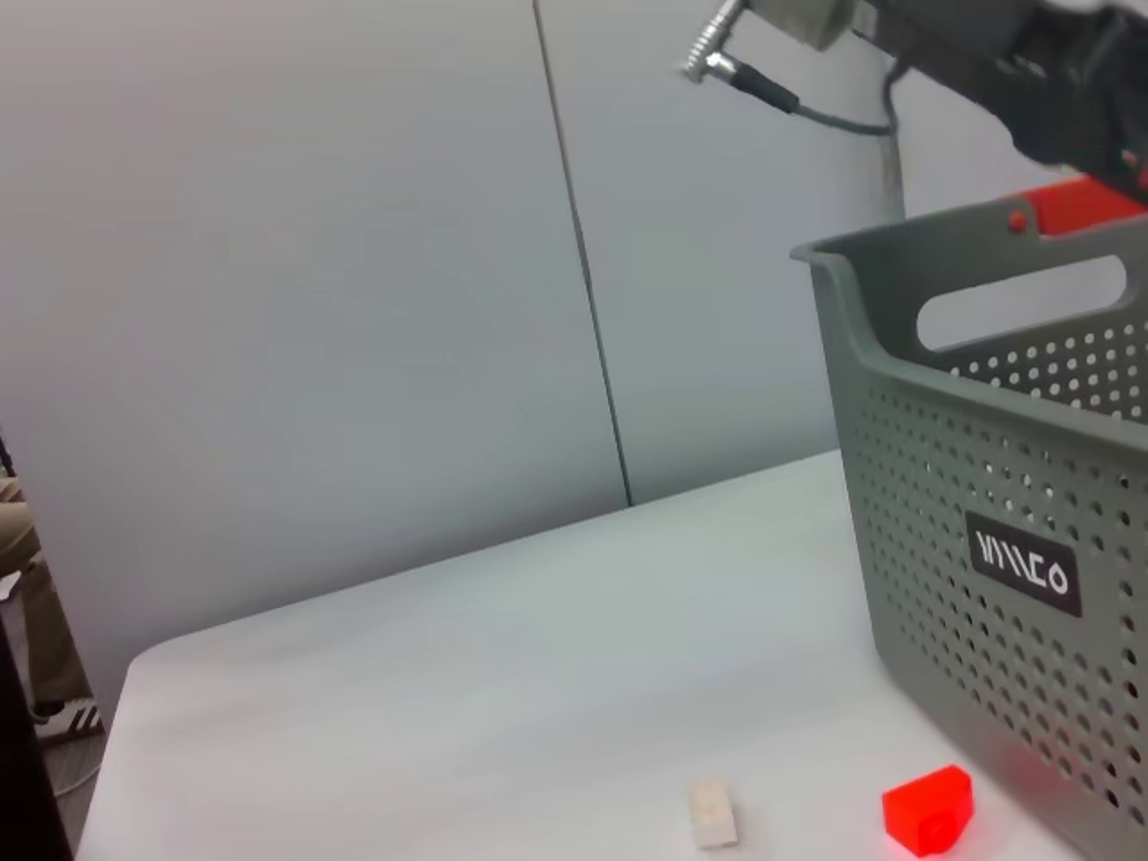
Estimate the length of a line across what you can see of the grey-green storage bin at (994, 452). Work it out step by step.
Actual size ~ 24.5 cm
Edge pixels: (971, 208), (971, 754)
Size in pixels = 754 - 208 = 546 px
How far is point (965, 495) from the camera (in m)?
0.36
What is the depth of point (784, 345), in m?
0.83
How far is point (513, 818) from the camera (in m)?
0.45
